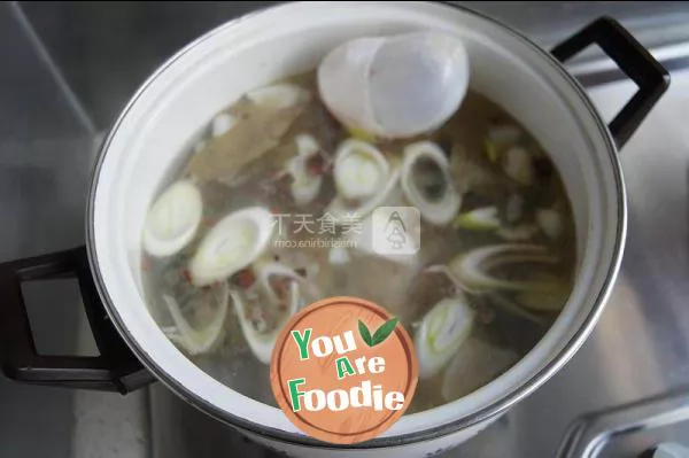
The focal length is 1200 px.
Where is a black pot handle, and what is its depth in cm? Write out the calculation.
Pixel: (626, 63)
Edge pixels: (591, 23), (648, 113)
Span in the image = √((648 − 591)² + (113 − 23)²) = 107 px
True span ≈ 4.9 cm
Depth = focal length × true span / span in the image = 1200 × 4.9 / 107 = 55.0 cm
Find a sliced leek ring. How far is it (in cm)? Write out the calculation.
Pixel: (232, 245)
Edge pixels: (192, 280), (270, 212)
Span in the image = √((270 − 192)² + (280 − 212)²) = 103 px
True span ≈ 4.8 cm
Depth = focal length × true span / span in the image = 1200 × 4.8 / 103 = 55.9 cm
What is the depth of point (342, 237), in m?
0.556
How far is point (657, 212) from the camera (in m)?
0.647
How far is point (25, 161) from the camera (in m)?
0.616
